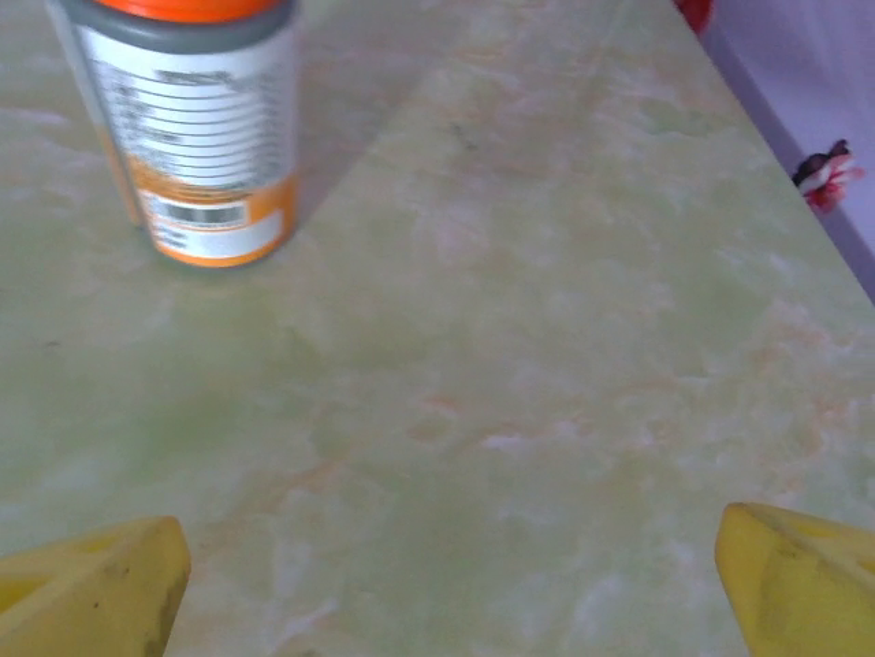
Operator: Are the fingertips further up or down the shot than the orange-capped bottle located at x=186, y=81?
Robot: down
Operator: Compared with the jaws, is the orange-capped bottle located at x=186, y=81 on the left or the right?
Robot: left
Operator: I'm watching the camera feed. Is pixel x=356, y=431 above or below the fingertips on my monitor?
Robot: above
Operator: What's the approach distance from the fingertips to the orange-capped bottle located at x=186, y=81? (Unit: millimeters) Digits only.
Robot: 57
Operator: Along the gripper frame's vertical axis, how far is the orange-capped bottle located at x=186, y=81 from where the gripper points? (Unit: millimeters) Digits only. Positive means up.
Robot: 73
